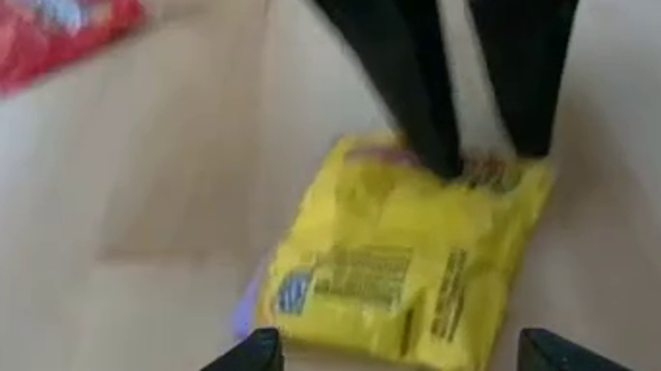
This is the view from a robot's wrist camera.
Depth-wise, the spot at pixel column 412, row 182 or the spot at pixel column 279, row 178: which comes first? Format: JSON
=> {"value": "spot at pixel column 412, row 182"}
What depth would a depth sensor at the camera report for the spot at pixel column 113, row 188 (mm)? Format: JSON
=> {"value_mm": 205}
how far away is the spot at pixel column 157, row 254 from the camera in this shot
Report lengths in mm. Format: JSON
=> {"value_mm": 183}
